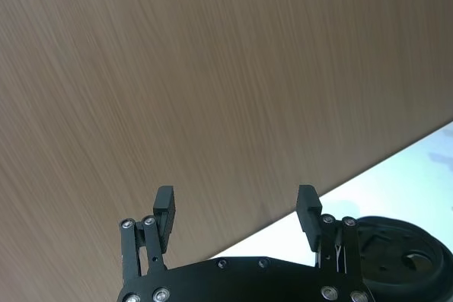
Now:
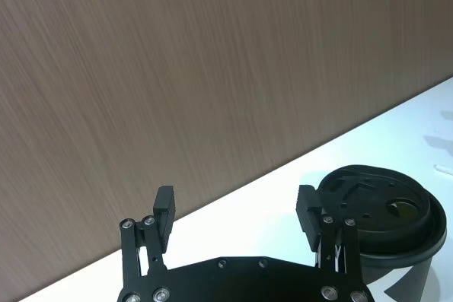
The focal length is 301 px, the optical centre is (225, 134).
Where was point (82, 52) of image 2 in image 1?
[119, 112]
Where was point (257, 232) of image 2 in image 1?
hidden
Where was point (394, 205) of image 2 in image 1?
[410, 257]
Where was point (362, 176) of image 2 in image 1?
[378, 227]
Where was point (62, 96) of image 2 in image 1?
[101, 150]
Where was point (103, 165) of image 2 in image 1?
[135, 211]
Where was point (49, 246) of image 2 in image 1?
[84, 290]
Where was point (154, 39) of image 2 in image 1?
[182, 96]
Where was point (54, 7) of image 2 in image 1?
[97, 75]
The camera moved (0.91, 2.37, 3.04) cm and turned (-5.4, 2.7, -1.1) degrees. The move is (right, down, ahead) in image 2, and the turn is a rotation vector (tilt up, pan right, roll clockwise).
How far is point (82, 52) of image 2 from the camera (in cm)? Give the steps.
Match in image 1: (119, 112)
Lens distortion: small
Without the rotation = (119, 112) rotated by (5.4, -2.7, 1.1) degrees = (102, 80)
Shift in y = 80 - 52 = 28 px
Pixels from centre = 80 - 134 = -54 px
Depth = (focal length * move down - pixels from centre * move ahead) / shift = (301 * 2.37 - (-54) * 3.04) / 28 = (713.37 - (-164.16)) / 28 = 877.53 / 28 = 31.3 cm
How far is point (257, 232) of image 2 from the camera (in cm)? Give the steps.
Match in image 1: hidden, so can't triangulate
Depth by eye: about 35.3 cm
